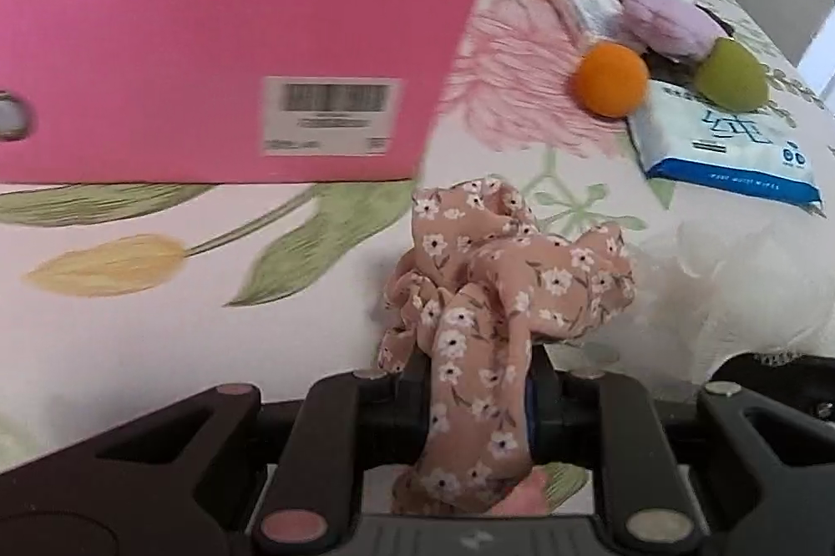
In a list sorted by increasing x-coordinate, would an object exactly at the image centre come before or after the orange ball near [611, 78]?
before
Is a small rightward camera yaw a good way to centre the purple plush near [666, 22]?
yes
